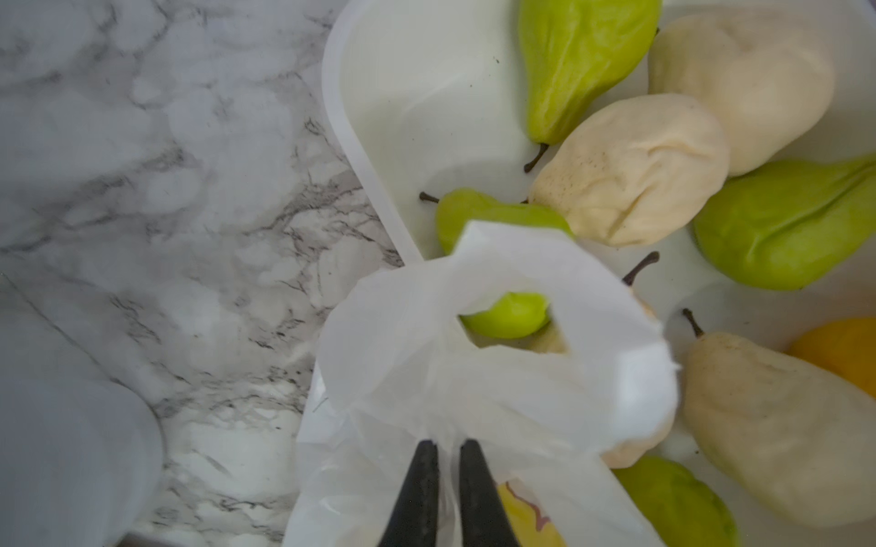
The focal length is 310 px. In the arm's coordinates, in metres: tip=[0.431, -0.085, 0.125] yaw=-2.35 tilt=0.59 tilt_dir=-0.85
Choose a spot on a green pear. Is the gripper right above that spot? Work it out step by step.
Green pear: pixel (789, 217)
Where the gripper would land: (442, 452)
Error right in the picture ≈ 0.173 m
Error up in the picture ≈ 0.085 m
Picture right, in the arm's axes = (cos(yaw), sin(yaw)) = (cos(-2.35), sin(-2.35)) = (-0.703, -0.711)
Picture up, in the arm's axes = (-sin(yaw), cos(yaw)) = (0.711, -0.703)
Move = error right × picture right + error up × picture up = 0.173 × (-0.703, -0.711) + 0.085 × (0.711, -0.703) = (-0.061, -0.183) m
New position = tip + move = (0.431, -0.085) + (-0.061, -0.183) = (0.370, -0.268) m
Length of the move = √((-0.061)² + (-0.183)²) = 0.193 m
Lined up (within 0.02 m)? 0.193 ≥ 0.02, so no
